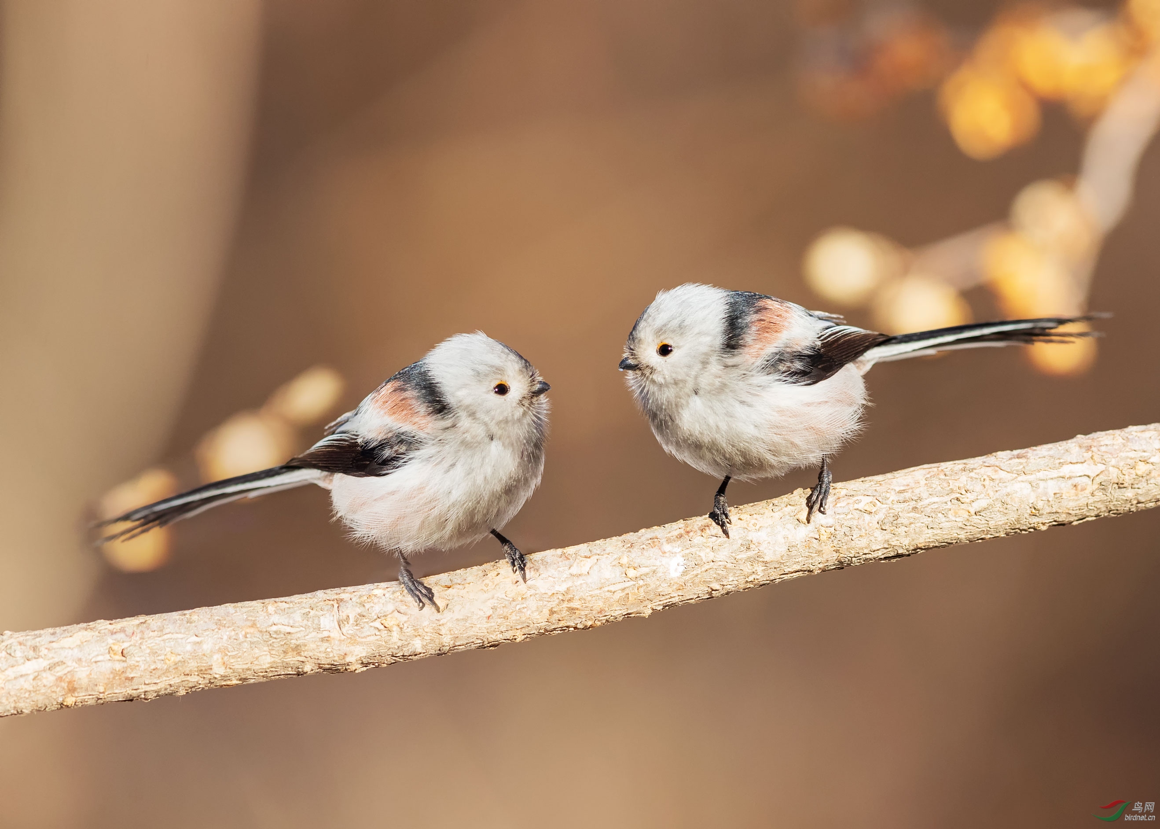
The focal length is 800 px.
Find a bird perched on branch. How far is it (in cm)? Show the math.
Position in the image: (772, 379)
Opposite edges: (633, 392), (1089, 333)
Size in the image = sqrt((1089 - 633)**2 + (392 - 333)**2) = 460 px
Actual size ~ 11.8 cm
Depth = focal length * actual size / size in the image = 800 * 11.8 / 460 = 20.5 cm
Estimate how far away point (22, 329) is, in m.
0.25
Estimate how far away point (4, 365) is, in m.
0.25
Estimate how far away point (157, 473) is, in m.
0.26
